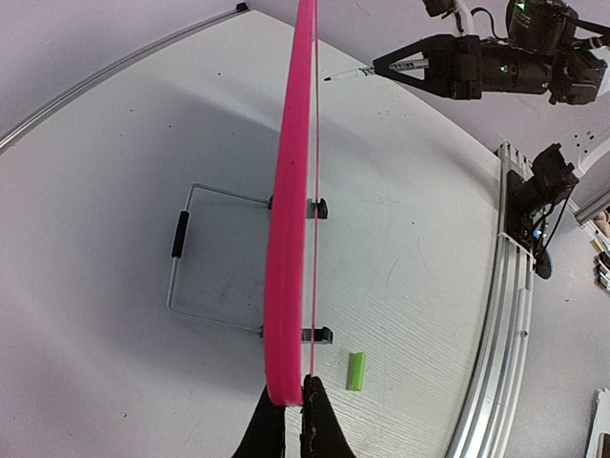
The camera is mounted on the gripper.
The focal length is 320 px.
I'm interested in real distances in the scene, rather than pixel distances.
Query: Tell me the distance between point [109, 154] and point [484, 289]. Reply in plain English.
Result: ~568mm
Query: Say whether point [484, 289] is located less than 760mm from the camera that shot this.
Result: yes
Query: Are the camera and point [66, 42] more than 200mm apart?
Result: yes
